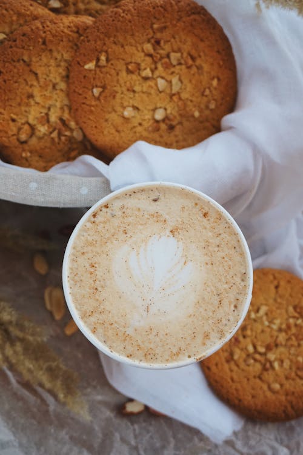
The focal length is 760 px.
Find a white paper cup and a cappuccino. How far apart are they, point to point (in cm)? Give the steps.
White paper cup: pixel (100, 343), depth ≈ 34.9 cm
Cappuccino: pixel (158, 275), depth ≈ 35.2 cm
Gap across the image ≈ 4.1 cm
Depth gap = 35.2 − 34.9 = 0.3 cm
Total distance = √(gap across the image² + depth gap²) = √(4.1² + 0.3²) = 4.1 cm
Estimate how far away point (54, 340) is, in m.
0.440
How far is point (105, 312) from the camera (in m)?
0.351
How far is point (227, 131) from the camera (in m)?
0.395
